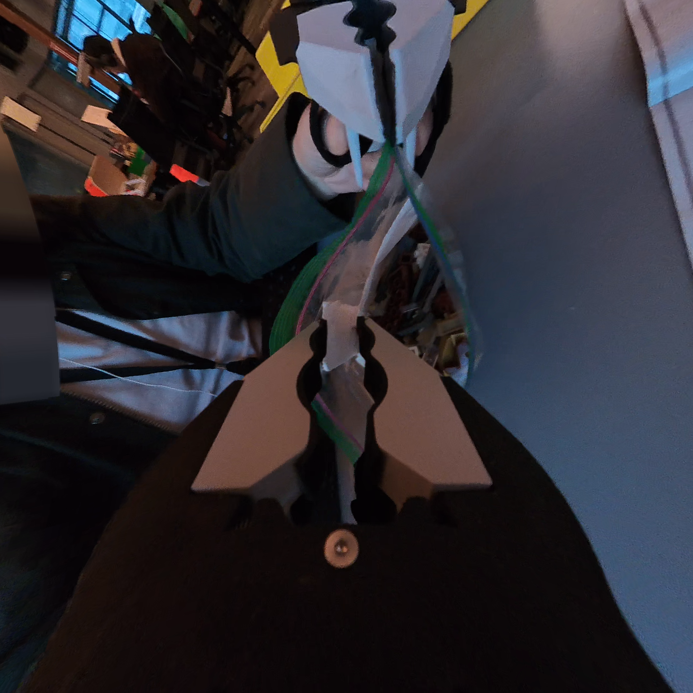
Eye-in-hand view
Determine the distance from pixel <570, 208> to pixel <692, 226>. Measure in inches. 2.2in
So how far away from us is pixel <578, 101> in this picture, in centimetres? 19.6cm
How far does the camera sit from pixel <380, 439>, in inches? 2.9in
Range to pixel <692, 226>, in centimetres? 14.2cm
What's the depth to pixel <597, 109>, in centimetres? 18.7cm
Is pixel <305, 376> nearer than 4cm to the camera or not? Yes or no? No
